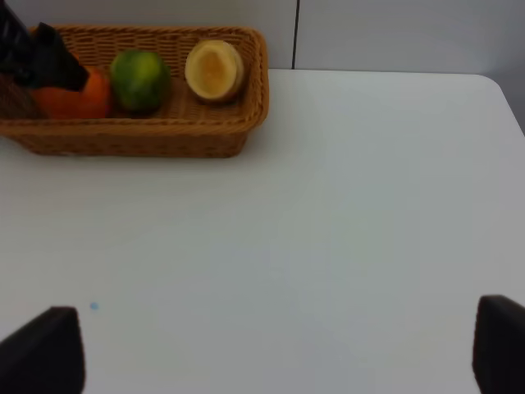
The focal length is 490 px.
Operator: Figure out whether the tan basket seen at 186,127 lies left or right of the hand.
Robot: left
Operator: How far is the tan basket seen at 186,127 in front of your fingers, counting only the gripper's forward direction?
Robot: 14.2 inches
